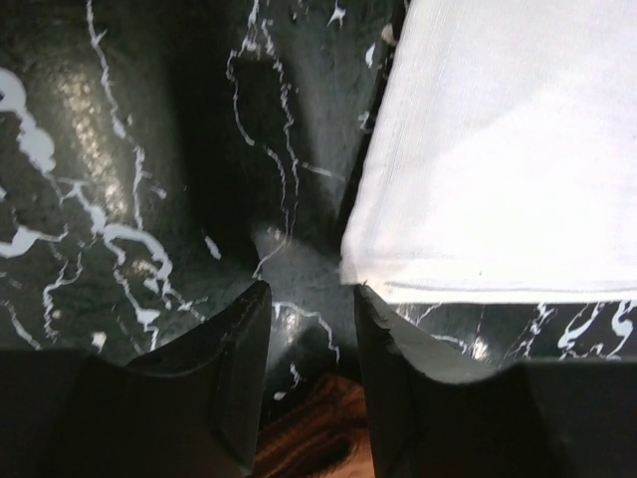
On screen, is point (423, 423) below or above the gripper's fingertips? Point (423, 423) appears below the gripper's fingertips in the camera image.
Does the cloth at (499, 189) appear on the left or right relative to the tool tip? Right.
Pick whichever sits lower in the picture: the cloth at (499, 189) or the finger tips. In the picture, the finger tips appear lower than the cloth at (499, 189).
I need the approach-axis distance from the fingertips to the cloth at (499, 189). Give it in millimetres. About 42 mm, forward only.
